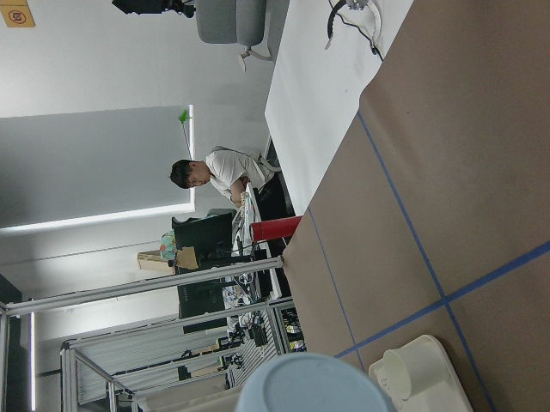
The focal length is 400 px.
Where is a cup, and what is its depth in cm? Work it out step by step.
Position in the image: (415, 366)
Edge pixels: (388, 378), (443, 356)
Apparent size = √((443 − 388)² + (378 − 356)²) = 59 px
True size ≈ 9.7 cm
Depth = focal length × true size ÷ apparent size = 400 × 9.7 ÷ 59 = 65.8 cm
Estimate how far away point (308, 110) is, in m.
1.313
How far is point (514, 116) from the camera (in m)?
0.464
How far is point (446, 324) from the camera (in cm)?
63.4
